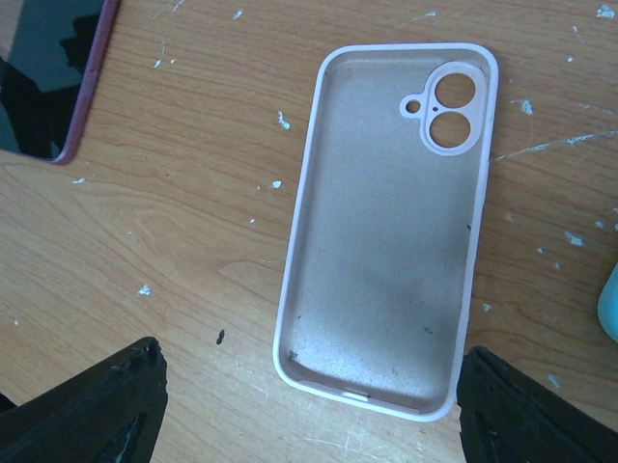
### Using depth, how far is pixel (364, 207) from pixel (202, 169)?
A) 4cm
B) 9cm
B)

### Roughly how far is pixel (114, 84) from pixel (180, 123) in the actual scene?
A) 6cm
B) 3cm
A)

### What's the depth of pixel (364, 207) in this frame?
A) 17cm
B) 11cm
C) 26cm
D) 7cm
A)

